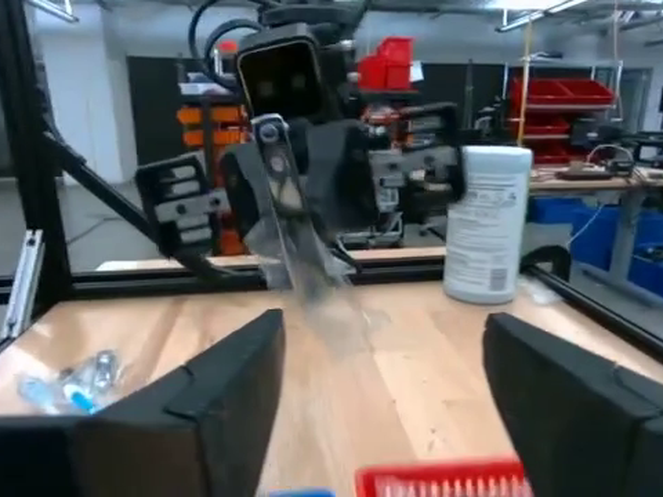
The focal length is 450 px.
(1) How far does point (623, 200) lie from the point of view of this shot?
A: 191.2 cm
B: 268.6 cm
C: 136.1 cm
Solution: B
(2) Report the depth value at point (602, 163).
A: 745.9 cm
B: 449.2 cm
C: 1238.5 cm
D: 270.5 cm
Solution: D
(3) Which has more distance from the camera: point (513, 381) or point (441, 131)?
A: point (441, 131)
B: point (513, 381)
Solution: A
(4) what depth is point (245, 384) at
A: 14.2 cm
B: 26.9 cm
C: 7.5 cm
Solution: C
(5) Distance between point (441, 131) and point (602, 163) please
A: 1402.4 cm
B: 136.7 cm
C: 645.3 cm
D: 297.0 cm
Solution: D
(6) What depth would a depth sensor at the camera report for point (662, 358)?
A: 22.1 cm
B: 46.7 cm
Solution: B
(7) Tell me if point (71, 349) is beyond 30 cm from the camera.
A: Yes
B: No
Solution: A
